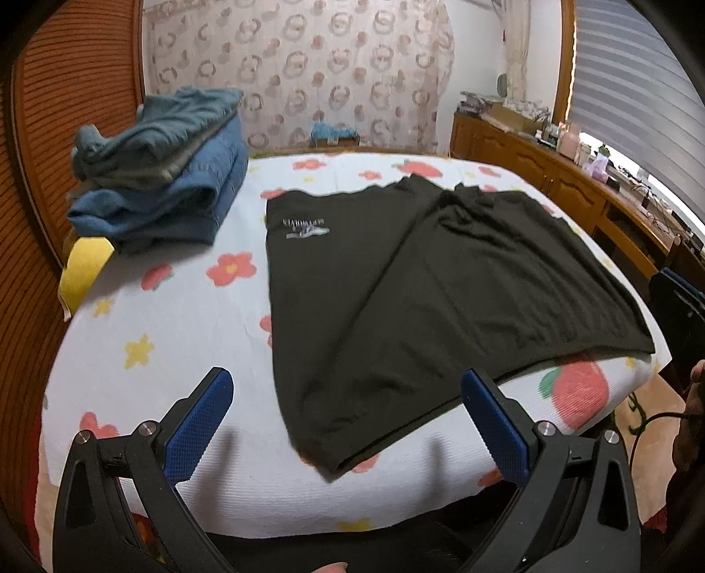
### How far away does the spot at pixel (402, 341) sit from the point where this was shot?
16.4 centimetres

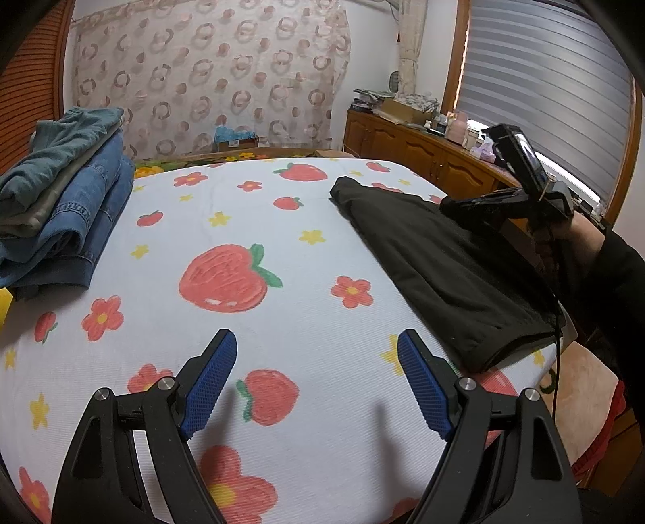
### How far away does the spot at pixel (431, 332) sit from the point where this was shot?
17.7 centimetres

